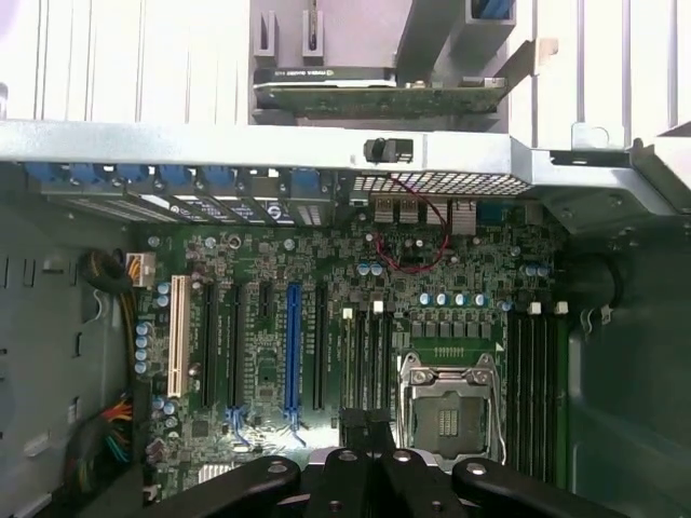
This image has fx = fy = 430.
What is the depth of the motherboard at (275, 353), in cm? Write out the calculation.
Actual size ≈ 27.5 cm
Edge pixels: (137, 362), (508, 338)
Size in pixels = √((508 − 137)² + (362 − 338)²) = 372 px
Depth = focal length × actual size / size in pixels = 430 × 27.5 / 372 = 31.8 cm
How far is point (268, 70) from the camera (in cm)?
26.4
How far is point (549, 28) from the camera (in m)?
0.349
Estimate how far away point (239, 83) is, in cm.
33.7
